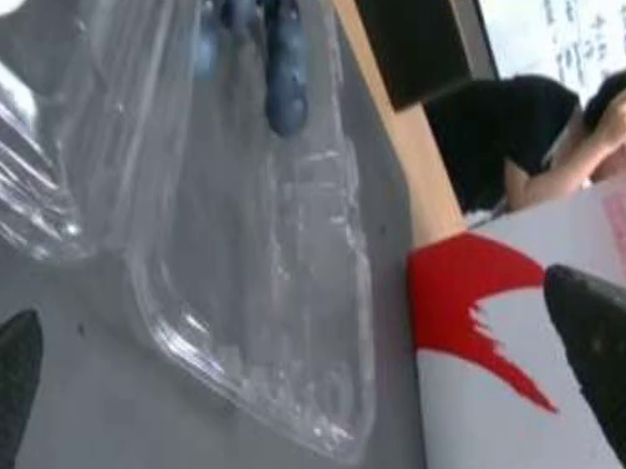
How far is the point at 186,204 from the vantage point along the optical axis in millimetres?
212

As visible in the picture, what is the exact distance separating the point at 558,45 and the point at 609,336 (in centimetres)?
294.1

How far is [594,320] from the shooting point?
0.109 metres

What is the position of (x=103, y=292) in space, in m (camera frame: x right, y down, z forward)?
(-0.058, 0.012, 0.163)

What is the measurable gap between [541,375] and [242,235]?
0.222m

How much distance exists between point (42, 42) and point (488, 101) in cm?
173.5

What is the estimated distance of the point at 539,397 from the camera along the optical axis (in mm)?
375

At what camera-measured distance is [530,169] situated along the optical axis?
1.744m

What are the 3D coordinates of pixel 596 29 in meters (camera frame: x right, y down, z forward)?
(1.183, -0.646, 2.730)

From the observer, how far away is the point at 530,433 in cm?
36.8

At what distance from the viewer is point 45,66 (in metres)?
0.162

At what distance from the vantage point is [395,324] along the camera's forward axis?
0.423m

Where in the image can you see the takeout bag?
(589, 448)

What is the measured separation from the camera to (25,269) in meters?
0.139

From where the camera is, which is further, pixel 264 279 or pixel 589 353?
pixel 264 279

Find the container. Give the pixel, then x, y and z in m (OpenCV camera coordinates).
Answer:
[240,212], at (-0.030, -0.007, 0.251)

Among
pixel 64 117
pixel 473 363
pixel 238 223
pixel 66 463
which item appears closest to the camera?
pixel 66 463

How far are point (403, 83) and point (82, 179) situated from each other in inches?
19.02

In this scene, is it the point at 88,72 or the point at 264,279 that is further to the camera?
the point at 264,279
